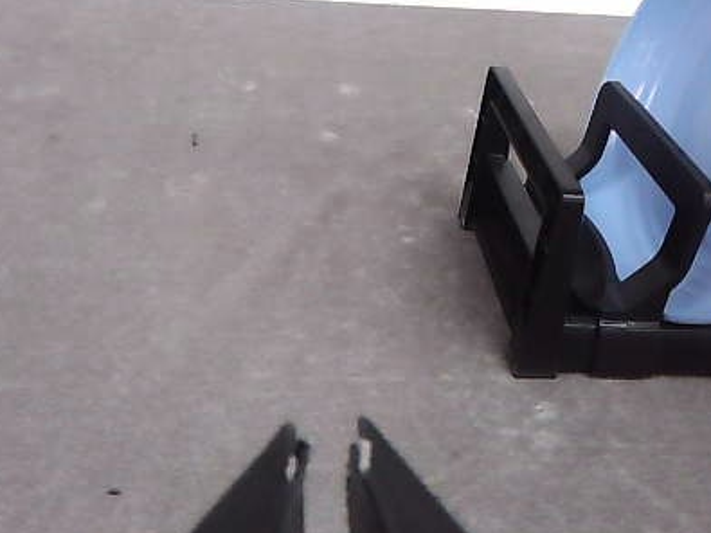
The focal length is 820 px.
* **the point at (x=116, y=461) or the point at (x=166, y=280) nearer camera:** The point at (x=116, y=461)
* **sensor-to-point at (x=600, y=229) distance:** 36.7 centimetres
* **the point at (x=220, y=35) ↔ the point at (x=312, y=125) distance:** 16.8 centimetres
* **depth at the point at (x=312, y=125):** 49.3 centimetres
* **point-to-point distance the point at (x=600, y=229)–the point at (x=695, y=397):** 8.5 centimetres
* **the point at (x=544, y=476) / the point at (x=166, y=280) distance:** 17.3 centimetres
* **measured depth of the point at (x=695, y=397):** 31.6 centimetres
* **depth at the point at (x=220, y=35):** 61.4 centimetres
